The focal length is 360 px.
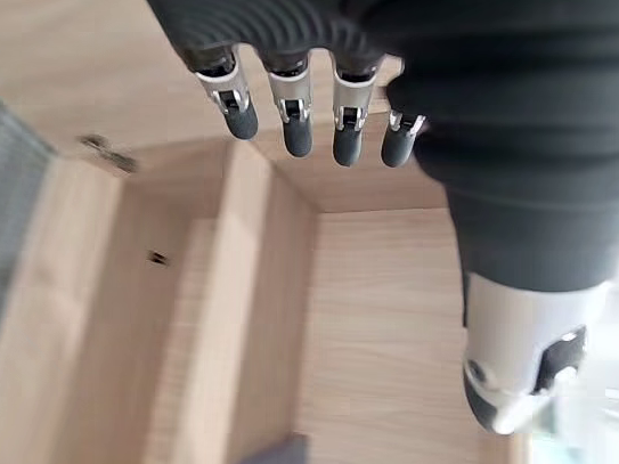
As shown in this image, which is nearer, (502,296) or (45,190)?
(502,296)

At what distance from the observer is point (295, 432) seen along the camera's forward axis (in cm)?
72.5

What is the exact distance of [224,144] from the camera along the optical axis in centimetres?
59.8

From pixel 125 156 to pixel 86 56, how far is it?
20.9cm

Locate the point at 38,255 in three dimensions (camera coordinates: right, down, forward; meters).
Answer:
(-0.496, 0.045, 0.667)

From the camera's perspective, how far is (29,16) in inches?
18.76

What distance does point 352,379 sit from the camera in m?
0.719

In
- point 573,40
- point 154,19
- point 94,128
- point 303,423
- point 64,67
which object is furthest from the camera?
point 303,423

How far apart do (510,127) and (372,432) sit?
0.750 metres

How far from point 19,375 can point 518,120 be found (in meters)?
0.837

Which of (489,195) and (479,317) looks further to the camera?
(479,317)

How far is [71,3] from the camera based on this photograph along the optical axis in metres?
0.449

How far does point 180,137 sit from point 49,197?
11.77 inches

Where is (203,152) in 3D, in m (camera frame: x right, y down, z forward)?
(-0.183, -0.137, 0.629)

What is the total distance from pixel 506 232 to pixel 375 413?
723 mm

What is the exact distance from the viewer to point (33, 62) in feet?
1.768

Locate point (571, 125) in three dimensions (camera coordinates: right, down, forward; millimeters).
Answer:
(37, -15, 50)

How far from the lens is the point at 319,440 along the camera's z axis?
70.4cm

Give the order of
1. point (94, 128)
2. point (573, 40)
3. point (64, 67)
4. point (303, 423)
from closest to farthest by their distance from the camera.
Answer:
1. point (573, 40)
2. point (64, 67)
3. point (94, 128)
4. point (303, 423)

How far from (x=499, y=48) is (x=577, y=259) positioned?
0.128 feet

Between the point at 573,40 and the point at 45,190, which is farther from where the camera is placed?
the point at 45,190

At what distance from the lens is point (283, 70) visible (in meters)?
0.138

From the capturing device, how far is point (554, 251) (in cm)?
6.2
